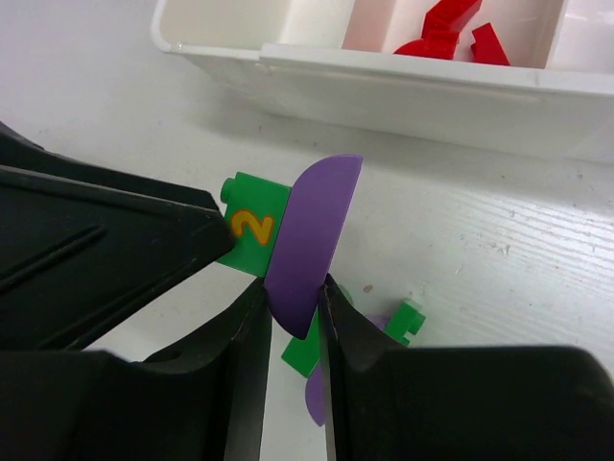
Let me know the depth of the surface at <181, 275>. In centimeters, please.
Roughly 11.0 centimeters.
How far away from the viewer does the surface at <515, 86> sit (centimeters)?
Looks like 12.3 centimeters.
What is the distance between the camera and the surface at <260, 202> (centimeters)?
I'd say 12.3 centimeters.
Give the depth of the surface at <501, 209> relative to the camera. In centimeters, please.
Roughly 20.5 centimeters.
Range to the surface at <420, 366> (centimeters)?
It's roughly 3.3 centimeters from the lens.
